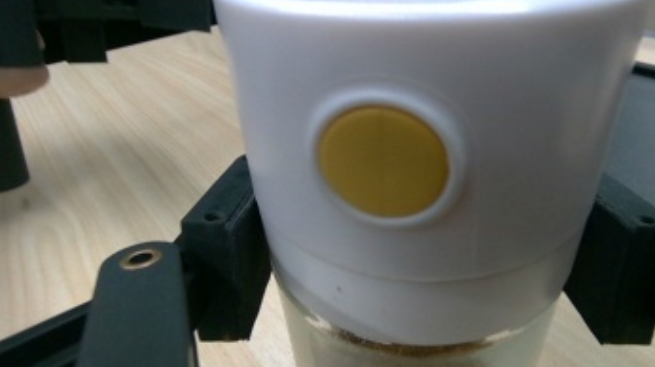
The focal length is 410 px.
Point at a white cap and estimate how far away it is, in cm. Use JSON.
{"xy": [423, 108], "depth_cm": 4.9}
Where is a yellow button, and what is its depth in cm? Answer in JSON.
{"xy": [381, 161], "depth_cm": 5.3}
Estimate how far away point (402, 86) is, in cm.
4.8
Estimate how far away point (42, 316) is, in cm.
19.1
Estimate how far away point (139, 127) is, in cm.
33.9
